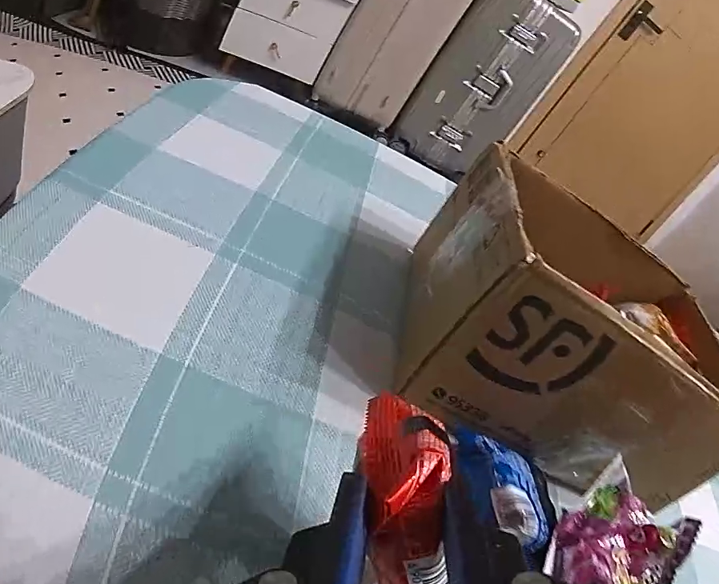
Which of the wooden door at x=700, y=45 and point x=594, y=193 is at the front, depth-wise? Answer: the wooden door at x=700, y=45
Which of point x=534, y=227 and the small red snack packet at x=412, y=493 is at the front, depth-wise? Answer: the small red snack packet at x=412, y=493
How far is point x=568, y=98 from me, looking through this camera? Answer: 193.7 cm
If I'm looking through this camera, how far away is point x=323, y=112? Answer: 159.7 cm
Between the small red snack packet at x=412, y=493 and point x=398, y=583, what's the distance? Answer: 2.4 cm
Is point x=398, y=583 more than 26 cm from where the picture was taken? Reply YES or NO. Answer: NO
